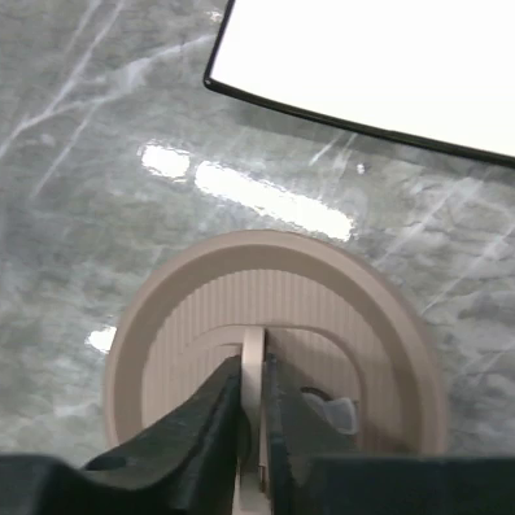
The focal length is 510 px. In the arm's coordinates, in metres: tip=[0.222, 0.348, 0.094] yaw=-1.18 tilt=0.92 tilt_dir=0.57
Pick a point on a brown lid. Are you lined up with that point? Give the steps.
Brown lid: at (345, 336)
Where the gripper would land if lowered vertically: (252, 371)
Error right in the picture ≈ 0.025 m
Error up in the picture ≈ 0.010 m
Picture right, in the arm's axes = (cos(yaw), sin(yaw)) = (cos(-1.18), sin(-1.18)) = (0.381, -0.925)
Picture up, in the arm's axes = (-sin(yaw), cos(yaw)) = (0.925, 0.381)
Move = error right · picture right + error up · picture up = 0.025 · (0.381, -0.925) + 0.010 · (0.925, 0.381) = (0.019, -0.019) m
Target = tip + move = (0.222, 0.348) + (0.019, -0.019) = (0.241, 0.329) m
Distance to move = √(0.019² + (-0.019)²) = 0.027 m
Lined up (within 0.02 m)? 0.027 ≥ 0.02, so no
